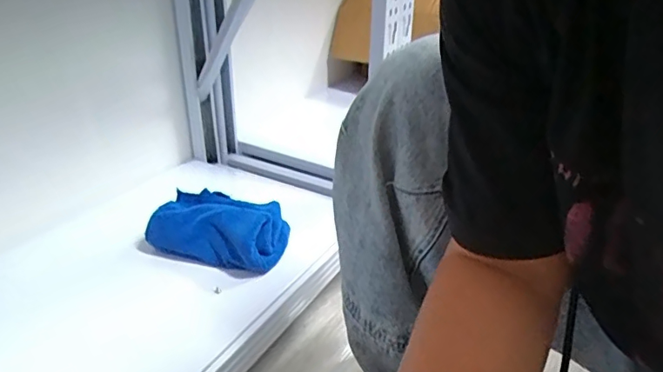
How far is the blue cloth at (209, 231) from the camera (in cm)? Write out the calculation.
Opposite edges: (150, 216), (288, 242)
True span ~ 19.7 cm
Span in pixels = sqrt((288 - 150)**2 + (242 - 216)**2) = 140 px
Focal length ~ 510 px
Distance = focal length * true span / span in pixels = 510 * 19.7 / 140 = 71.8 cm
